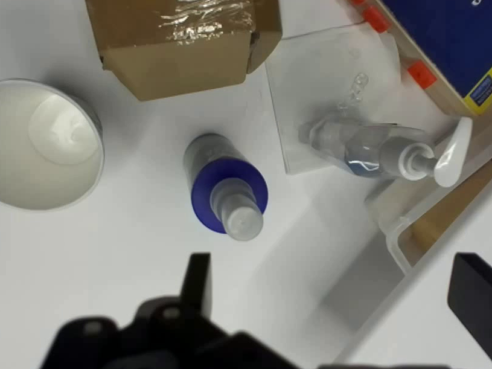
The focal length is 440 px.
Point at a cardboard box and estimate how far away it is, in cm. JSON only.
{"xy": [179, 46], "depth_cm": 33.3}
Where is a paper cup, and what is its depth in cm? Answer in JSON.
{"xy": [26, 141], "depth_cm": 36.6}
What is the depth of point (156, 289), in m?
0.455
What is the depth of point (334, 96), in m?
0.426
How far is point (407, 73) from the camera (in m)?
0.429
